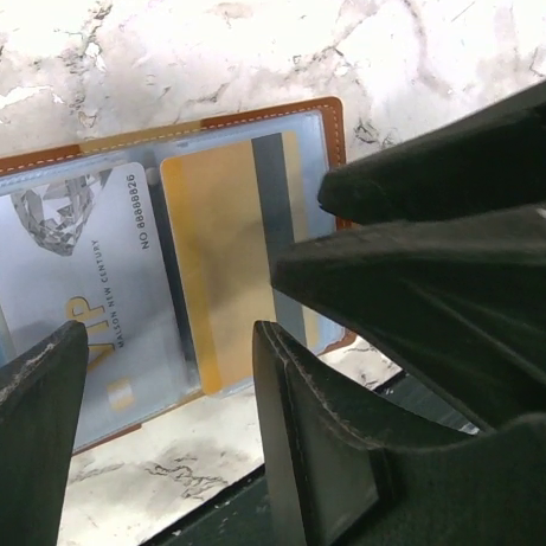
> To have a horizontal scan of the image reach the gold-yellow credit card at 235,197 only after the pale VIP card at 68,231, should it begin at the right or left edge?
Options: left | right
left
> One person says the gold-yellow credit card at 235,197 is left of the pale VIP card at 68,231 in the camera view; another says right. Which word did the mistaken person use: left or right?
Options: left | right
left
